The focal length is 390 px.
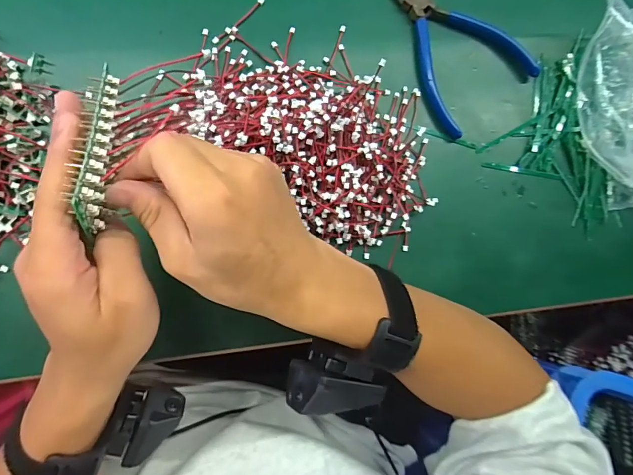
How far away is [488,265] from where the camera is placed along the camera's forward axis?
36.9cm

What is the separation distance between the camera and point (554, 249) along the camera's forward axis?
367 millimetres

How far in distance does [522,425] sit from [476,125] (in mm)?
242

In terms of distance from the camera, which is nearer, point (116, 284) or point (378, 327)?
point (116, 284)

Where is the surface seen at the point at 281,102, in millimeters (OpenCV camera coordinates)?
(-27, -107, 301)

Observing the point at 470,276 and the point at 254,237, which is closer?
the point at 254,237

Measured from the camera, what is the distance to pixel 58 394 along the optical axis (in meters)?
0.22

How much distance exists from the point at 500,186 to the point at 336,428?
0.989 ft

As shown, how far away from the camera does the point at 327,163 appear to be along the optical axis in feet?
1.00

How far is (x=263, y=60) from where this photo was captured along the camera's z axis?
12.68 inches

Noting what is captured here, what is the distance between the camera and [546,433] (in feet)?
0.90

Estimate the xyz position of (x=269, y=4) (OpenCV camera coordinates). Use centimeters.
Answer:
(-4.1, -20.2, 32.7)

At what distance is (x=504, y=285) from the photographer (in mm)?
368

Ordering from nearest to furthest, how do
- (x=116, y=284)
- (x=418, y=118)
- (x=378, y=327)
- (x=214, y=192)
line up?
(x=214, y=192) → (x=116, y=284) → (x=378, y=327) → (x=418, y=118)

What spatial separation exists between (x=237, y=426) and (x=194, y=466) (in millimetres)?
46

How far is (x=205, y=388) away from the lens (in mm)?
432

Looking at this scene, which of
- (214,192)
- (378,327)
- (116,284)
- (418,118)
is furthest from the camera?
(418,118)

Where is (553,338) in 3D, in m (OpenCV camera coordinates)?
(0.419, 0.176, 0.728)

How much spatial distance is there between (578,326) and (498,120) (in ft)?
1.71

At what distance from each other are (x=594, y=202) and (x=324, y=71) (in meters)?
0.27

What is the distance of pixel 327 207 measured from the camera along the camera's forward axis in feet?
1.01

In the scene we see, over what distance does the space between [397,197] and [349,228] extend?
52 millimetres

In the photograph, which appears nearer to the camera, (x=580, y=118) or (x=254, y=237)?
(x=254, y=237)
